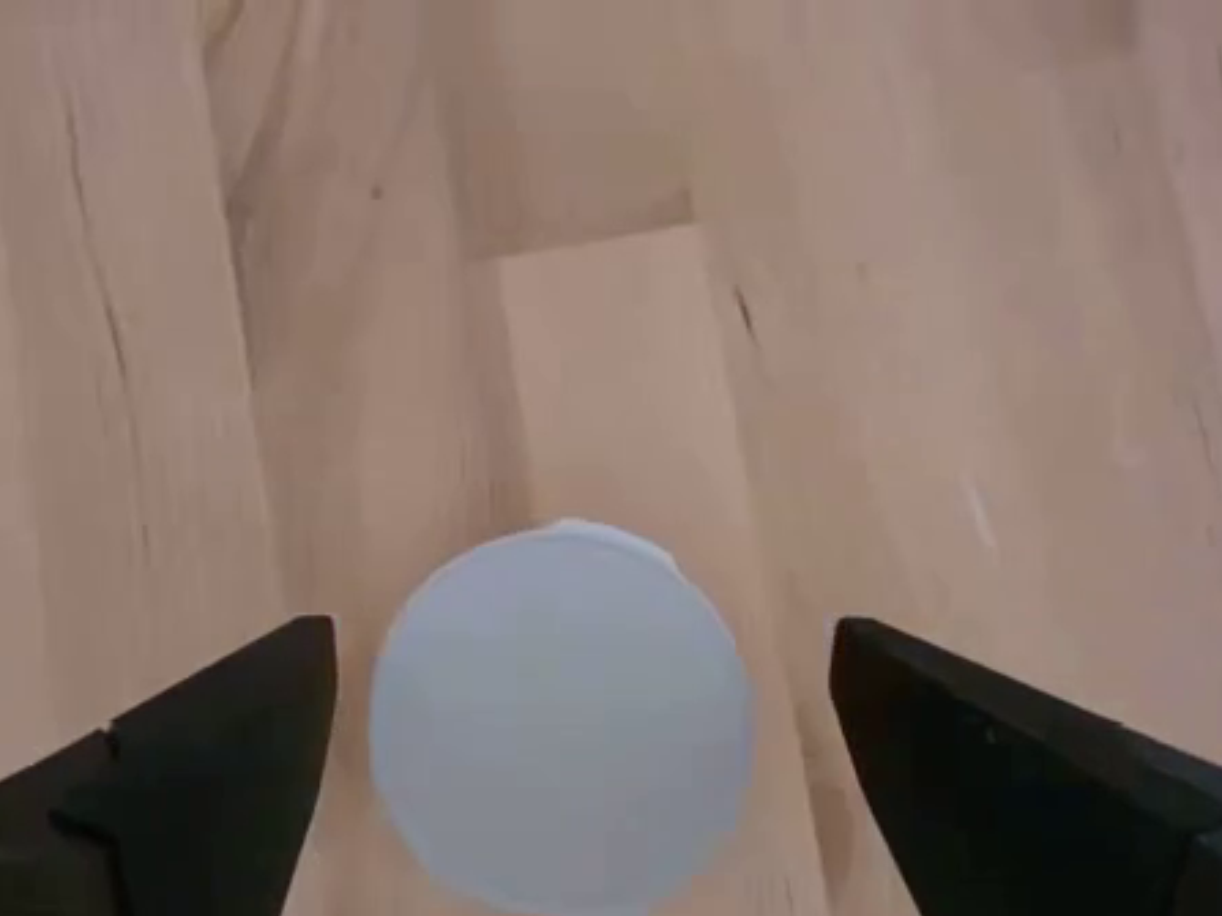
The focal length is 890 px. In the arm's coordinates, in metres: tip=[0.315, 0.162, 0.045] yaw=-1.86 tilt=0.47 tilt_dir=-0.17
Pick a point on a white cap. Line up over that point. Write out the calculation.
White cap: at (561, 698)
Where the gripper would land: (598, 651)
Error right in the picture ≈ -0.005 m
Error up in the picture ≈ -0.006 m
Picture right, in the arm's axes = (cos(yaw), sin(yaw)) = (cos(-1.86), sin(-1.86)) = (-0.285, -0.958)
Picture up, in the arm's axes = (-sin(yaw), cos(yaw)) = (0.958, -0.285)
Move = error right · picture right + error up · picture up = -0.005 · (-0.285, -0.958) + (-0.006) · (0.958, -0.285) = (-0.004, 0.006) m
New position = tip + move = (0.315, 0.162) + (-0.004, 0.006) = (0.311, 0.168) m
Length of the move = √((-0.004)² + 0.006²) = 0.007 m
Lined up already (within 0.02 m)? 0.007 < 0.02, so yes
